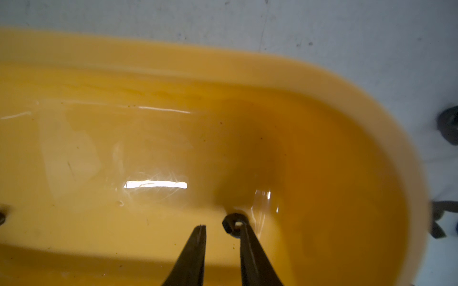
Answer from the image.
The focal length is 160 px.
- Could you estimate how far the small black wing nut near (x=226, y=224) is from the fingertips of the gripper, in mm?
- Approx. 16 millimeters.
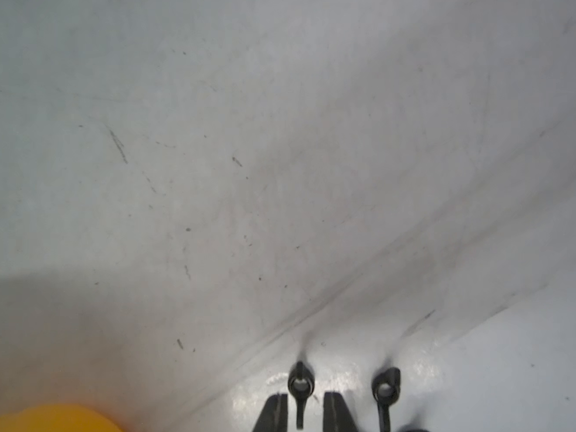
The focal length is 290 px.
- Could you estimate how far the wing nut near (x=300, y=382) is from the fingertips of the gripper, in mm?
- Approx. 34 millimeters.
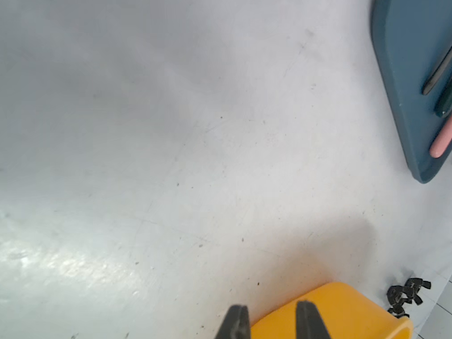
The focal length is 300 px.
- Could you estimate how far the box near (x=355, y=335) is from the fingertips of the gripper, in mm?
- Approx. 146 millimeters.
